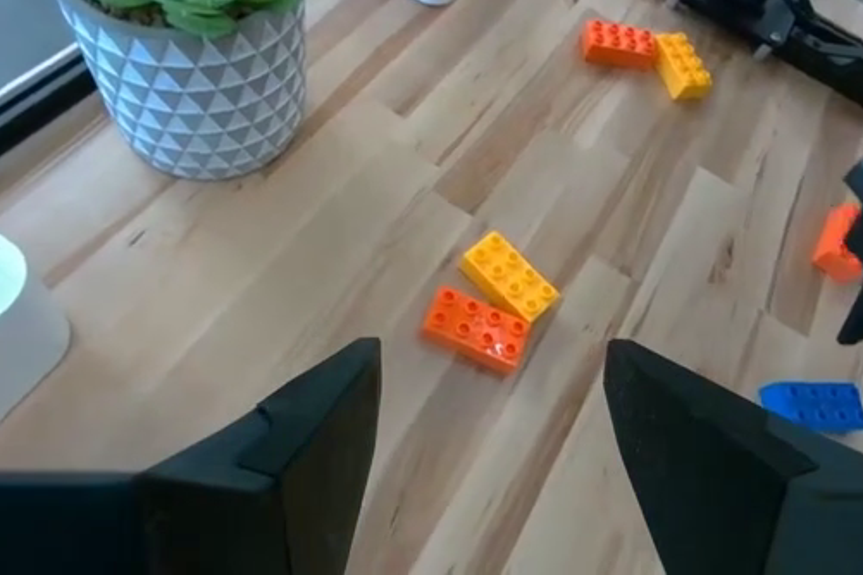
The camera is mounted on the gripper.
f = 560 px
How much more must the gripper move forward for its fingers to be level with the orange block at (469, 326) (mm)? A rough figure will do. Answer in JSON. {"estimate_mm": 220}
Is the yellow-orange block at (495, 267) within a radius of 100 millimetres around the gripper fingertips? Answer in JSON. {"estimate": false}
